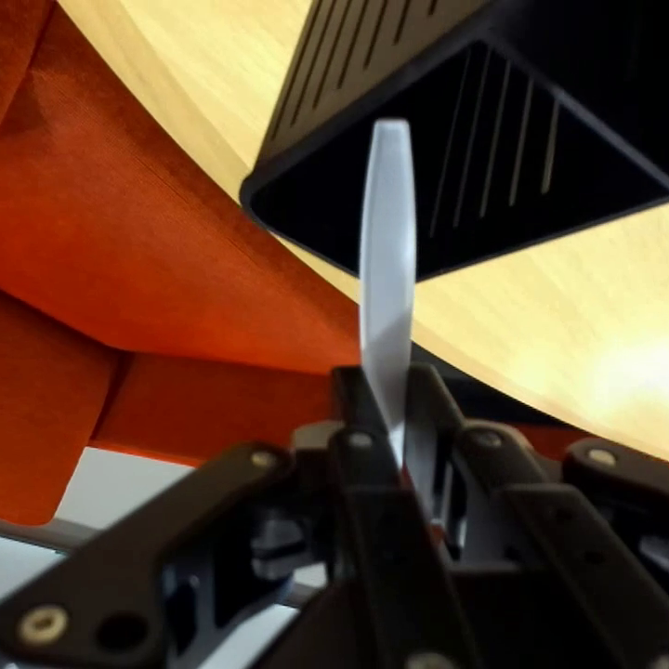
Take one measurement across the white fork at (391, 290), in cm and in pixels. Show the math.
True size ≈ 1.2 cm
Edge pixels: (359, 289), (414, 291)
Size in pixels = √((414 - 359)² + (291 - 289)²) = 55 px
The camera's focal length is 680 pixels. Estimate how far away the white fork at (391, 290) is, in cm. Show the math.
Depth = focal length × true size / size in pixels = 680 × 1.2 / 55 = 14.8 cm
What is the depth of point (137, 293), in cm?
92.1
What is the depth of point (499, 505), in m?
0.10
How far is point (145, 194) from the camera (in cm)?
65.1
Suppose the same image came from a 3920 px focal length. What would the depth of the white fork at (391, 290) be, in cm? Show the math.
Depth = focal length × true size / size in pixels = 3920 × 1.2 / 55 = 85.5 cm
